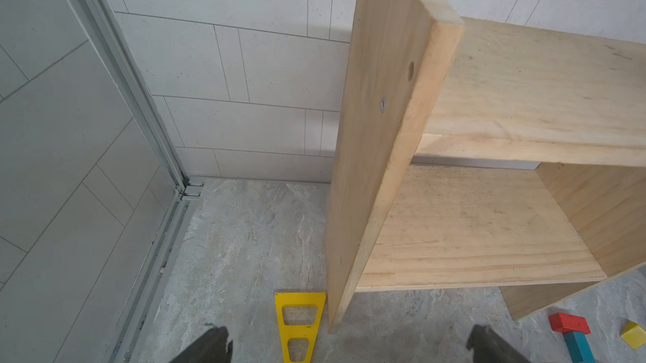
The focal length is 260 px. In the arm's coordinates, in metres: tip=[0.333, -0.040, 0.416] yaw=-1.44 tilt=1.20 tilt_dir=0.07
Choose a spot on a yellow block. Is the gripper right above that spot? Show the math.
Yellow block: at (285, 299)
Going straight down, the gripper lands: below the picture
Gap right in the picture ≈ -0.058 m
Gap up in the picture ≈ 0.150 m
Picture right, in the arm's axes = (cos(yaw), sin(yaw)) = (cos(-1.44), sin(-1.44)) = (0.130, -0.991)
Picture up, in the arm's axes = (-sin(yaw), cos(yaw)) = (0.991, 0.130)
Move = gap right * picture right + gap up * picture up = -0.058 * (0.130, -0.991) + 0.150 * (0.991, 0.130) = (0.141, 0.077) m
Goal = tip + move = (0.333, -0.040) + (0.141, 0.077) = (0.474, 0.037) m
Length of the move = sqrt(0.141^2 + 0.077^2) = 0.161 m
Lined up (within 0.02 m)? 0.161 >= 0.02, so no
